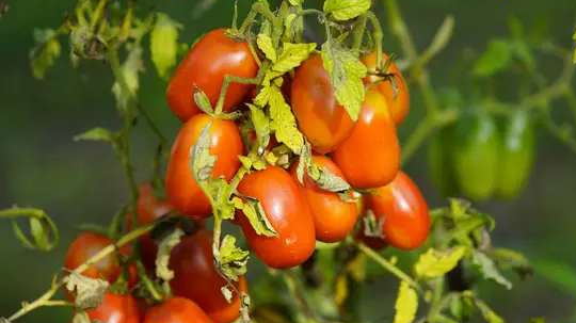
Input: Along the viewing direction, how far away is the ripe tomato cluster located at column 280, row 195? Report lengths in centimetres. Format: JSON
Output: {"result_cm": 76.4}
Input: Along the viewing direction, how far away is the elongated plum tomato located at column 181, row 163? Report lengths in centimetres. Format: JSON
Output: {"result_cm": 78.1}
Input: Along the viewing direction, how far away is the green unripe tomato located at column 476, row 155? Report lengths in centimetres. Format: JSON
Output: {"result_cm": 120.5}
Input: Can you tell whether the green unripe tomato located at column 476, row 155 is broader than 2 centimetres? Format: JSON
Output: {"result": true}
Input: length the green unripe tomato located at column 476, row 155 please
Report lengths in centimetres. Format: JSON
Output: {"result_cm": 8.0}
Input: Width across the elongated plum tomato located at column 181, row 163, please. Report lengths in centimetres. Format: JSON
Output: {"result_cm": 3.7}
